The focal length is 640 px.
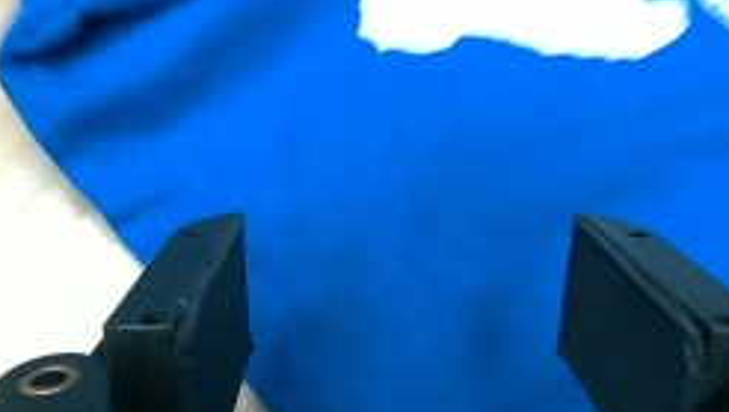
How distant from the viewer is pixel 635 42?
148 millimetres

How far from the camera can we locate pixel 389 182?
0.13 m

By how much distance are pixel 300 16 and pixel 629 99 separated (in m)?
0.07

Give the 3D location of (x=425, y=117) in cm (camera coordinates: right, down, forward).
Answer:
(1.3, -1.9, 13.8)

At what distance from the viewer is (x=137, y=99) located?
14.0cm

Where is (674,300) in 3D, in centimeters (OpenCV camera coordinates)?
(3.6, 1.1, 7.4)

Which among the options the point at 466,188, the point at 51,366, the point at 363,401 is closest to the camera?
the point at 51,366

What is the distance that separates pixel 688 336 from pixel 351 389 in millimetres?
59

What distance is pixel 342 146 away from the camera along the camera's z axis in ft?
0.44

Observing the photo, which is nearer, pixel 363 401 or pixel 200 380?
pixel 200 380

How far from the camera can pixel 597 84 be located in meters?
0.14

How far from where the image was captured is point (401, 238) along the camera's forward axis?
0.12 meters

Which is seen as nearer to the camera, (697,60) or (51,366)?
(51,366)

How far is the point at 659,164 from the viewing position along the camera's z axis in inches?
5.24

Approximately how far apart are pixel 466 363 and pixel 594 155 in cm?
5.2

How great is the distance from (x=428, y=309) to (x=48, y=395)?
0.232 feet

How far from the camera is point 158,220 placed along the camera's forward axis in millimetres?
126

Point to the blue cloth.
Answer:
(425, 274)
